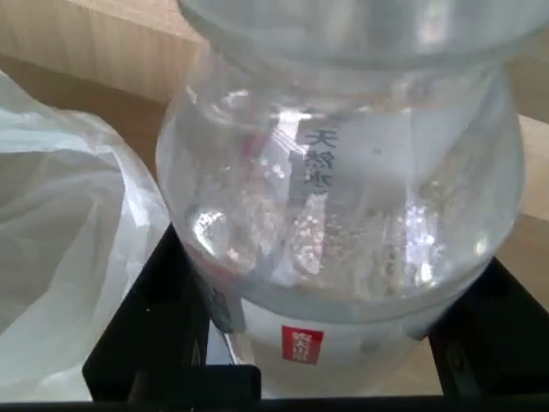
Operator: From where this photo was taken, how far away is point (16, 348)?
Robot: 30.6 cm
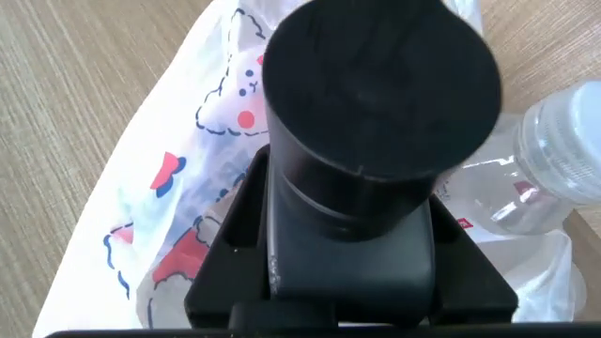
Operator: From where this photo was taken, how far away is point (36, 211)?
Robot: 21.3 cm
